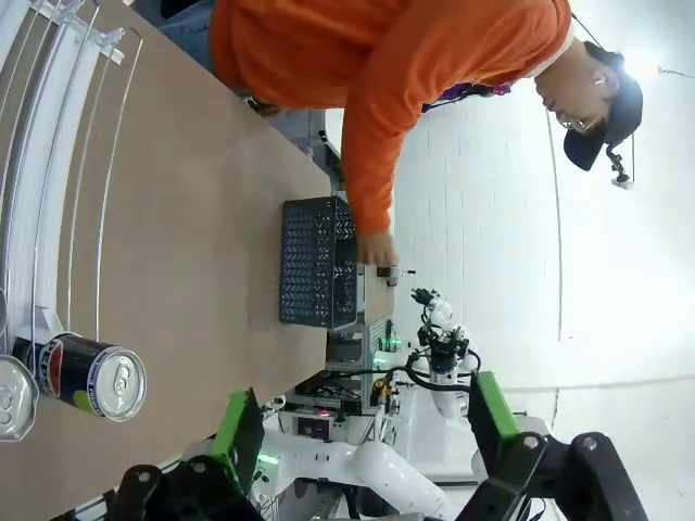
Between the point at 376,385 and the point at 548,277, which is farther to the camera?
the point at 548,277

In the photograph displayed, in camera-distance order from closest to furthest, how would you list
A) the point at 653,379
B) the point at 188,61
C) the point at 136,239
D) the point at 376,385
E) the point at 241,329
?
1. the point at 136,239
2. the point at 188,61
3. the point at 241,329
4. the point at 376,385
5. the point at 653,379

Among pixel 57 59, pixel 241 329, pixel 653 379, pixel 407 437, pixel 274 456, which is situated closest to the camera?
pixel 57 59

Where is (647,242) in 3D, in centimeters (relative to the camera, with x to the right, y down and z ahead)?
(359.4, -46.4, 388.4)

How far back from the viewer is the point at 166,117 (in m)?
0.467

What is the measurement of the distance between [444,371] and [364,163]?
2.157 feet

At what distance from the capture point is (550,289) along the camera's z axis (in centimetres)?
424.2

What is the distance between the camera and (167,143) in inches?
18.74

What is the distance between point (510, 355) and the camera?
432.3 cm

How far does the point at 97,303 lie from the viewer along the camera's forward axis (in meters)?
0.374

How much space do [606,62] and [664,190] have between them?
474.1 centimetres

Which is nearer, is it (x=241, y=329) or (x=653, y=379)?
(x=241, y=329)

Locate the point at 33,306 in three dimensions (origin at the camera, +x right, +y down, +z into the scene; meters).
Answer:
(-0.304, 0.025, 0.282)

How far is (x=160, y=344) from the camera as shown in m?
0.482

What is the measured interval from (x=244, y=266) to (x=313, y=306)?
0.196m

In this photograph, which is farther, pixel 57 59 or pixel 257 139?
pixel 257 139

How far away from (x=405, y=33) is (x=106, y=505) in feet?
2.900

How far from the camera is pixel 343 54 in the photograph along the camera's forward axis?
0.574m

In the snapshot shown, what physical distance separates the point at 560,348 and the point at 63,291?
15.645 ft

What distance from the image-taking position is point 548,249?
426.5cm

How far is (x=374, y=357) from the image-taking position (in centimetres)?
282.4

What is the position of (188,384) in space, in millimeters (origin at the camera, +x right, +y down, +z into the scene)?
(-251, 157, 539)

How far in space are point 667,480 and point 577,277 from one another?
314.0 cm
